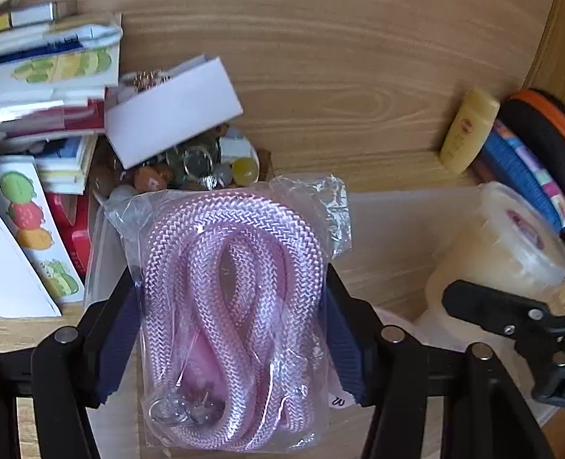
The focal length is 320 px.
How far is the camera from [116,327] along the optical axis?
0.079 meters

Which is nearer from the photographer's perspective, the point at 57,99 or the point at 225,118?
the point at 57,99

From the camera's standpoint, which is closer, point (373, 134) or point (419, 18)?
point (419, 18)

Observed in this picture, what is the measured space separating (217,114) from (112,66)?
2.49 inches

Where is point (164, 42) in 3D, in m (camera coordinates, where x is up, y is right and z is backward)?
(0.123, -0.076, -0.178)

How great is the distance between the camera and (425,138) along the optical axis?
35.1 centimetres

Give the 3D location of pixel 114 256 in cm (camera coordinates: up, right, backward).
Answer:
(-1.4, -7.5, -13.2)

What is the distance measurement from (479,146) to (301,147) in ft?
0.686

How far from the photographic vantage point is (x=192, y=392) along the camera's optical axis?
0.106 metres

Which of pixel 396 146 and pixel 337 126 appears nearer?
pixel 337 126

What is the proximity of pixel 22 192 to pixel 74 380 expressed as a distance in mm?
92

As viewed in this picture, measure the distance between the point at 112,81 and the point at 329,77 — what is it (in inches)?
7.61

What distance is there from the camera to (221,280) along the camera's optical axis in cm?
11.3

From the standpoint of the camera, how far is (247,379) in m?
0.103

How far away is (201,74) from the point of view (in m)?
0.142

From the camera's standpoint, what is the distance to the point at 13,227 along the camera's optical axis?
11.2 cm

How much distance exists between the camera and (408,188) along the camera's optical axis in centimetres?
31.2
